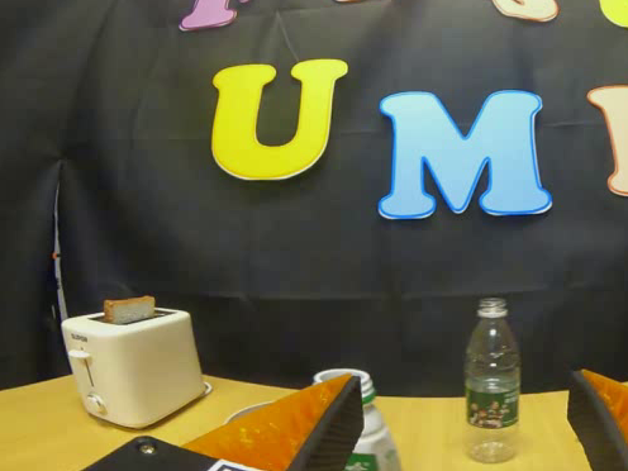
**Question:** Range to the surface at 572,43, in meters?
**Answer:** approximately 0.744 meters

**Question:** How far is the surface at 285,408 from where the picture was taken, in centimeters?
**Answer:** approximately 12.3 centimeters

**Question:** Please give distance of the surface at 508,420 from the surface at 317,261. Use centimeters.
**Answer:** approximately 52.1 centimeters

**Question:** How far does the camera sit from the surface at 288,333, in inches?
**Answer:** approximately 32.0 inches

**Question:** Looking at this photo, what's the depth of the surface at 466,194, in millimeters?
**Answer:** approximately 767 millimeters

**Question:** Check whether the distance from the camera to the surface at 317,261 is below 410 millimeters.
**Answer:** no

